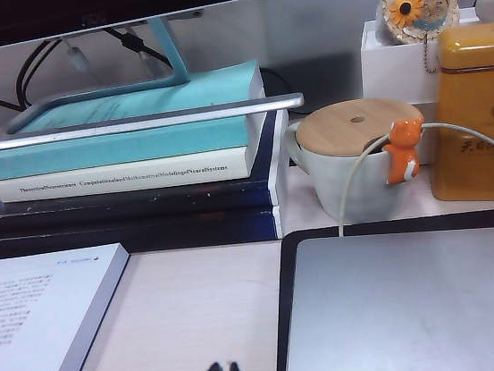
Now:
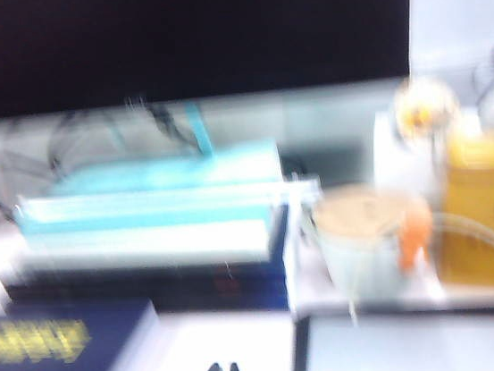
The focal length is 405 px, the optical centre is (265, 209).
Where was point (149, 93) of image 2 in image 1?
[109, 9]
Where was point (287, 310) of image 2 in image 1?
[274, 241]
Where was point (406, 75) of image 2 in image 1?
out of view
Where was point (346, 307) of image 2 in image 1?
[335, 231]
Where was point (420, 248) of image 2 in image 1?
[412, 162]
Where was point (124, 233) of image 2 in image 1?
[98, 170]
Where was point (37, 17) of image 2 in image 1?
out of view
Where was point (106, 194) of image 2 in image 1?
[74, 129]
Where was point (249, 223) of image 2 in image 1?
[230, 150]
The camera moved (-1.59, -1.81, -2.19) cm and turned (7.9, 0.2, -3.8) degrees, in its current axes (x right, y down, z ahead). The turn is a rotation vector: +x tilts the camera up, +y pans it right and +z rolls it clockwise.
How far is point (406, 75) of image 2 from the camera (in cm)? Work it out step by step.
Same point in image 1: out of view, so can't triangulate
Depth by eye ≈ 38.9 cm
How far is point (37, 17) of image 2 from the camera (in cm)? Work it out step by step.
Same point in image 1: out of view, so can't triangulate
Depth by eye ≈ 38.4 cm
